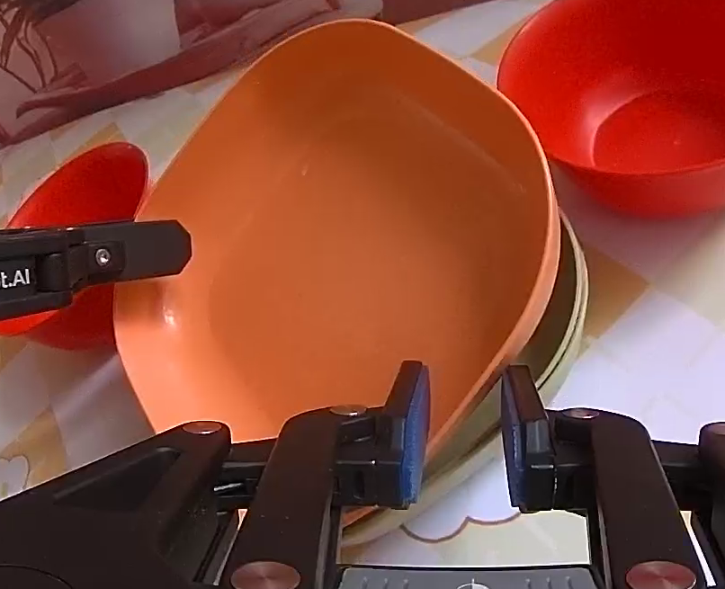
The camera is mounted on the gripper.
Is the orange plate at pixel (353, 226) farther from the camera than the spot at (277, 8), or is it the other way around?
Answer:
spot at (277, 8)
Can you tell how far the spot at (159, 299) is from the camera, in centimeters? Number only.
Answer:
21
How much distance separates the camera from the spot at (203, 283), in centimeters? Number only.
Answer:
22
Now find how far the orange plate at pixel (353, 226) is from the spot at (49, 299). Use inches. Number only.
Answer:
3
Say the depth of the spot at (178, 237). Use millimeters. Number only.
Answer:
209
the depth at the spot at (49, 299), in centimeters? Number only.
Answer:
16
